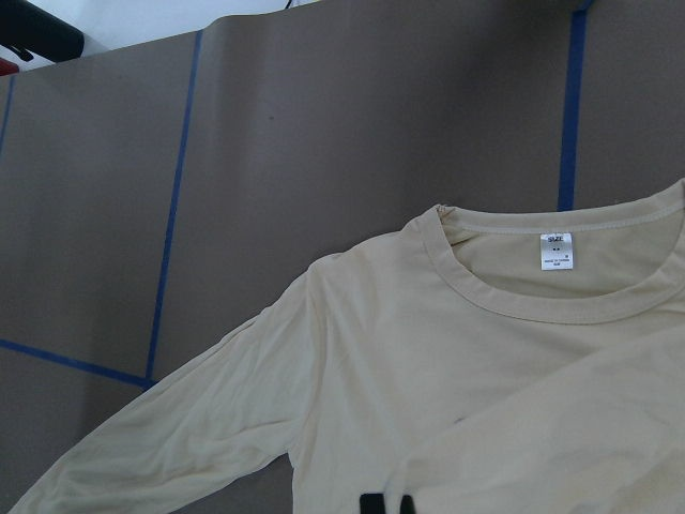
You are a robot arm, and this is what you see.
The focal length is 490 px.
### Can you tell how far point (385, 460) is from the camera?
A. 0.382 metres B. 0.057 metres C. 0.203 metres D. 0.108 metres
A

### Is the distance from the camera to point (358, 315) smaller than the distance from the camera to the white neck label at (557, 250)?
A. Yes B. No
B

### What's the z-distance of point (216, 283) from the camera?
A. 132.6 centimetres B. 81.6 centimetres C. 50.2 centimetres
C

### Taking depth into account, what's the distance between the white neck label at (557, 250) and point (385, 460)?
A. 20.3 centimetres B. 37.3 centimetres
A

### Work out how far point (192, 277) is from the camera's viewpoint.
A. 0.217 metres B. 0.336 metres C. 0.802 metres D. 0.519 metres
D

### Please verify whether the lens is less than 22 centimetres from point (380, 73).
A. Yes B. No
B

